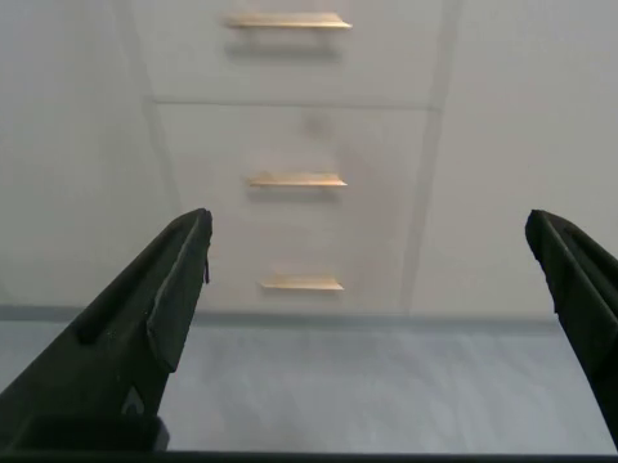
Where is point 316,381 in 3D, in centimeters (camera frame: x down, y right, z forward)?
(30.9, 1.6, 87.1)

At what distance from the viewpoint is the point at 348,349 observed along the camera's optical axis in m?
0.918

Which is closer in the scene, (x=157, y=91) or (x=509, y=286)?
(x=157, y=91)

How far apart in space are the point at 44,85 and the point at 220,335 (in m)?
0.593

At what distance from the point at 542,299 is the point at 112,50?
3.108 feet

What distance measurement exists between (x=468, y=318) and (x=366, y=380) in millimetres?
297

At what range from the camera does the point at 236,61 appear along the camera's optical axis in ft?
1.976

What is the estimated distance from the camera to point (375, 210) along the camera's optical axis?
77.3cm

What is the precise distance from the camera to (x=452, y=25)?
1.835ft

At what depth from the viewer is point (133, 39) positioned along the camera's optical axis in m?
0.589

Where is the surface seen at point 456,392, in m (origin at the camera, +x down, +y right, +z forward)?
(0.325, 0.297, 0.826)

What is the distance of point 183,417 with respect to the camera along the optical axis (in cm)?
85.1

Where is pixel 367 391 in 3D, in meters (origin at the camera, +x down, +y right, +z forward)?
(0.322, 0.119, 0.841)

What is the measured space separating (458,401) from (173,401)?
574mm

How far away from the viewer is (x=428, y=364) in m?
0.877

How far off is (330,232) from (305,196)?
9.6cm

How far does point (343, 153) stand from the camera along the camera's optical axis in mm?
697

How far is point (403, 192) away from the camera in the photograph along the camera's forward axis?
0.745m

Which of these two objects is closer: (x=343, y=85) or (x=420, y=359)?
(x=343, y=85)

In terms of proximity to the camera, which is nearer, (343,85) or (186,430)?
(343,85)

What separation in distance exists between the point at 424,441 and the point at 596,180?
0.572 m
